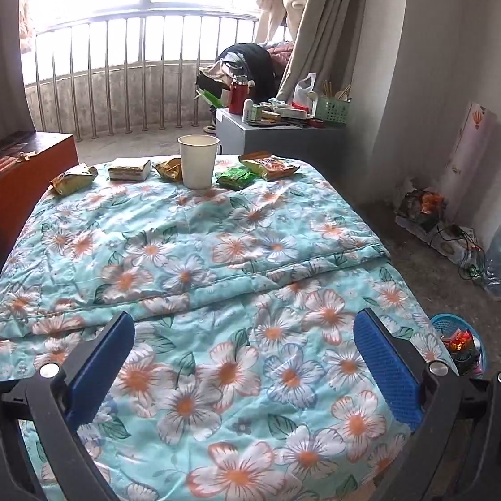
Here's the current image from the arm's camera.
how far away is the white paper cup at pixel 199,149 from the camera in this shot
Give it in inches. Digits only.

17.0

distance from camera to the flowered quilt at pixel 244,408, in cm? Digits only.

21.8

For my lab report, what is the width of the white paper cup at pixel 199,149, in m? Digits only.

0.057

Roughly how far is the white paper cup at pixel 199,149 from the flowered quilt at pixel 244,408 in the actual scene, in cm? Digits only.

37.5

